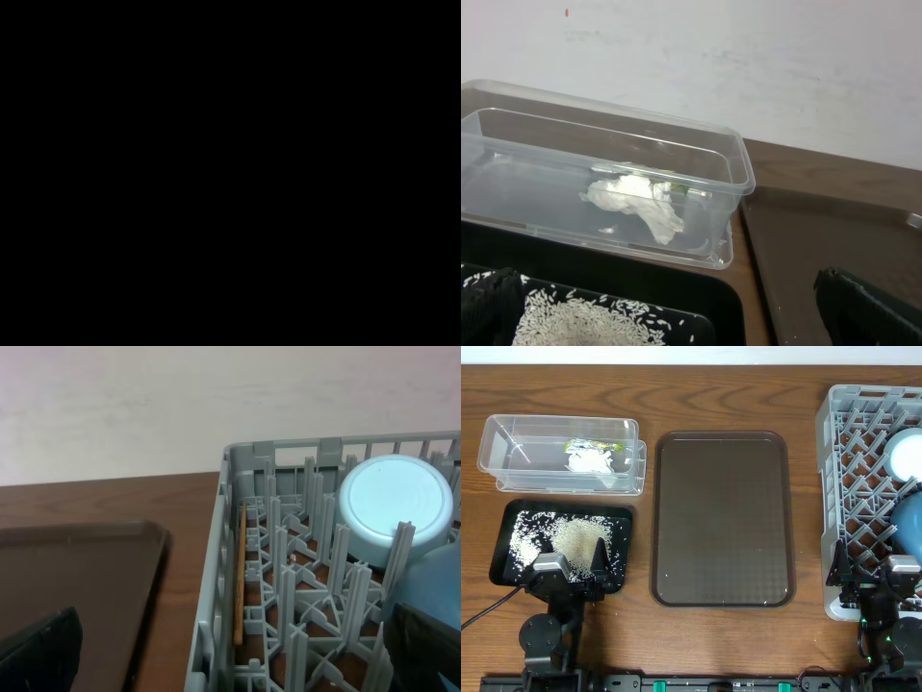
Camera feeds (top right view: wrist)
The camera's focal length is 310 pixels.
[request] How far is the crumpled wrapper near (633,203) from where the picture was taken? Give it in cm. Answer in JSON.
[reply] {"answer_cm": 28.9}
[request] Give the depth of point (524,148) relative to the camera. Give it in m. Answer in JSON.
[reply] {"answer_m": 0.253}
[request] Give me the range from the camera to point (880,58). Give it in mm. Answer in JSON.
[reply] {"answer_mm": 579}
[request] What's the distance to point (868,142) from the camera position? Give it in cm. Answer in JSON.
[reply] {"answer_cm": 66.5}
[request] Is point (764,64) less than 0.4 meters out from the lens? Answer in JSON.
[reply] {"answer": false}
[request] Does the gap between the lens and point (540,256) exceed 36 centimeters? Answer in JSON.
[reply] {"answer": false}
